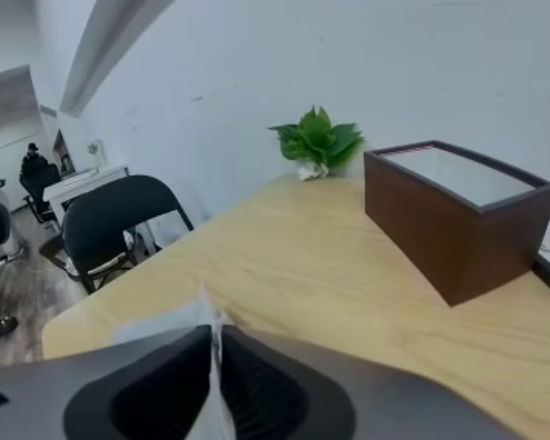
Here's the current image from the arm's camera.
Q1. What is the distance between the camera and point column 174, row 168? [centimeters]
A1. 100.7 cm

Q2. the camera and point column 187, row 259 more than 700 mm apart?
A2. Nope

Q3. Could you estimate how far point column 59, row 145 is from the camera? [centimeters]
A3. 306.4 cm

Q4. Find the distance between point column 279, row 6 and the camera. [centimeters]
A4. 41.9 cm

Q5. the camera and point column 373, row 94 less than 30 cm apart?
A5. Nope

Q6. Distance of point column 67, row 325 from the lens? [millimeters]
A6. 224 mm

